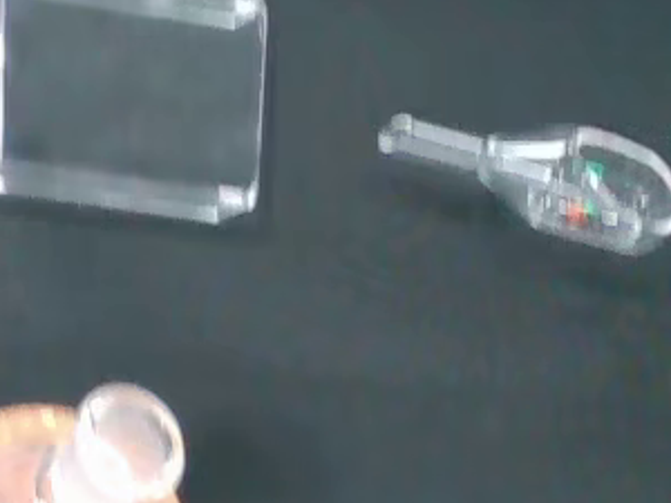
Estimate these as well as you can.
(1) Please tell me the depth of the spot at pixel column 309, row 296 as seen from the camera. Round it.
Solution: 45cm
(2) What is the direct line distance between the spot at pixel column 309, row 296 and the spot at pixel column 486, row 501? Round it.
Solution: 9cm
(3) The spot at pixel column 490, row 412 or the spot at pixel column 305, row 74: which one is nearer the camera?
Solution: the spot at pixel column 490, row 412
